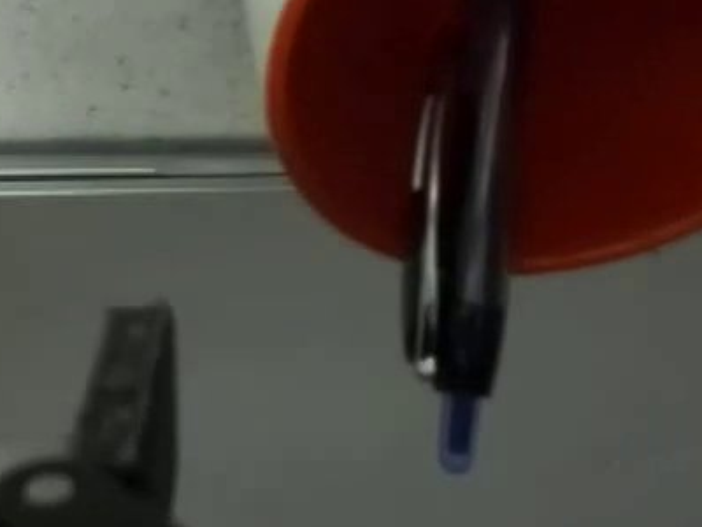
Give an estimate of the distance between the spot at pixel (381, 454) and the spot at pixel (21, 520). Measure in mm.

267 millimetres.

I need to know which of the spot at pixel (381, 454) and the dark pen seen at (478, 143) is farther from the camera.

The spot at pixel (381, 454).

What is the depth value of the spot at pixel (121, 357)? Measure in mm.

143 millimetres.

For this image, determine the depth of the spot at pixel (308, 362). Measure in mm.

333 millimetres.

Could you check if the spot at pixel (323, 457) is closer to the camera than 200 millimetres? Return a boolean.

False

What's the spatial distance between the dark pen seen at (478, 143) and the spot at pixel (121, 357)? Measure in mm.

61 millimetres.

